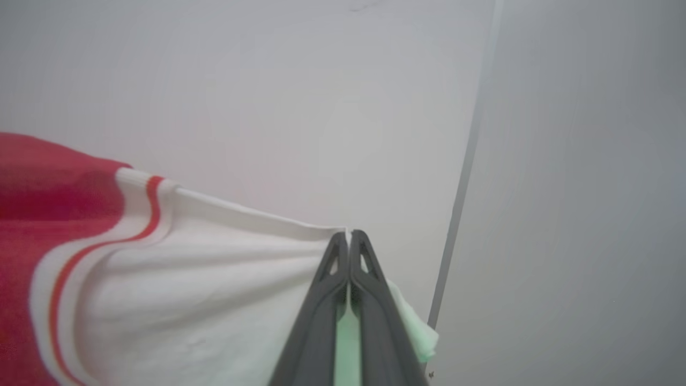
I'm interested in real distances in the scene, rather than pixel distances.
(1) How far is the spot at [389, 83] located from the spot at [283, 42]? A rough figure will do.
Solution: about 180mm
(2) Where along the depth axis is the spot at [283, 42], counting from the camera? A rough figure will do.
Solution: about 402mm
(3) Camera-to-spot at [325, 44] range? A rough figure will do.
Solution: about 415mm
(4) Is the spot at [389, 83] less than 300mm from the camera? (Y/N)
Solution: N
